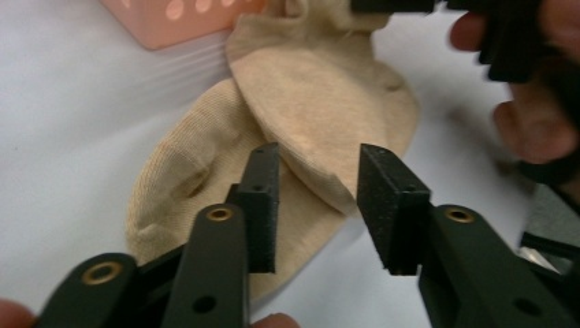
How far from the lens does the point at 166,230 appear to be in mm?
88

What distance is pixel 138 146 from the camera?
11.7 cm

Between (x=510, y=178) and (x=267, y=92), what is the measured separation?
0.165 meters

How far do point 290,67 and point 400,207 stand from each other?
10.0cm

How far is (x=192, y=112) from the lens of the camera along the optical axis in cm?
11.4

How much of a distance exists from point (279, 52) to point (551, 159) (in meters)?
0.151

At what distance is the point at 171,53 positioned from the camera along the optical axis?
14.5 centimetres

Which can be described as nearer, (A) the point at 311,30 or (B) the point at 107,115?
(B) the point at 107,115

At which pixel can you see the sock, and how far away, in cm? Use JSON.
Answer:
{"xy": [320, 96], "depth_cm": 14.5}

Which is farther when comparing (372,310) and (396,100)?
(396,100)

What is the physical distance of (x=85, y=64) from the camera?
12.7cm

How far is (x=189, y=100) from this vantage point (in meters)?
0.135

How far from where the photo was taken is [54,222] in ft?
0.311

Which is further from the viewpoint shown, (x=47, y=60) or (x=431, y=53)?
(x=431, y=53)

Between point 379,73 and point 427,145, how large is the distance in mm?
52

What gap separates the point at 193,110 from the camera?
4.52 inches

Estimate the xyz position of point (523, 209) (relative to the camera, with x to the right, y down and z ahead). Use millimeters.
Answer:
(139, 27, 175)

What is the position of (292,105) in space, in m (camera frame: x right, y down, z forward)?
(0.001, -0.027, 0.138)
